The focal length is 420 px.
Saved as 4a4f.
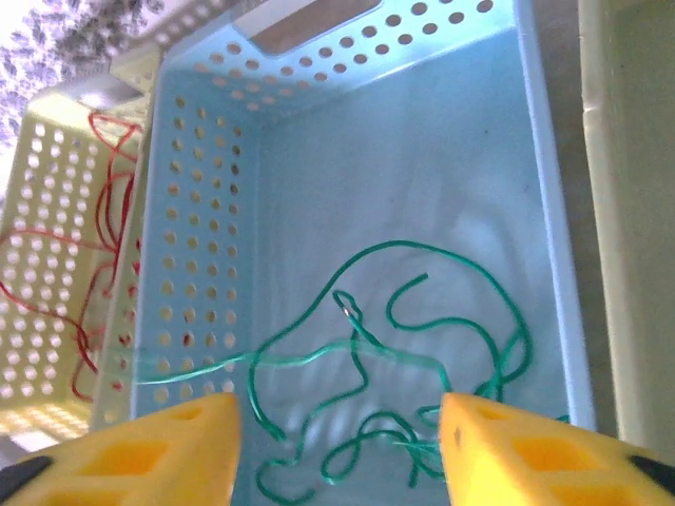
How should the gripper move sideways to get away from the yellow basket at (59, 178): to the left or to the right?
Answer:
right
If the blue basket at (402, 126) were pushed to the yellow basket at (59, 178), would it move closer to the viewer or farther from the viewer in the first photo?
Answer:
farther
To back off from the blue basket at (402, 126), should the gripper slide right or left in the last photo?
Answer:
left
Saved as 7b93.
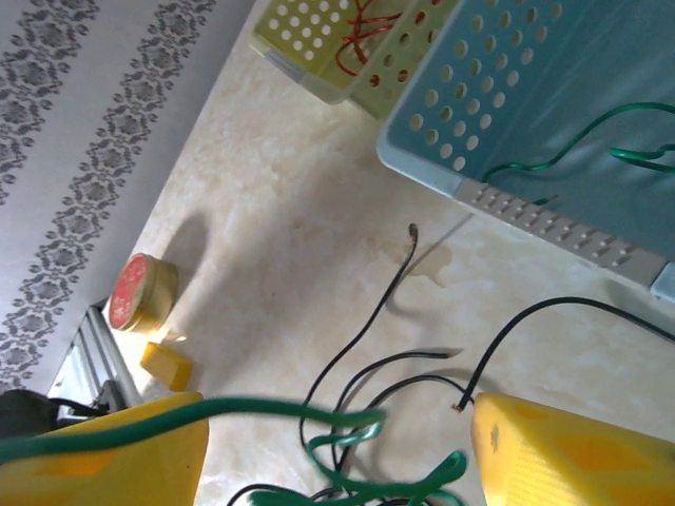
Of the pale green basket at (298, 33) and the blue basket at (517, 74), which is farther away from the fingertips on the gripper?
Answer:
the pale green basket
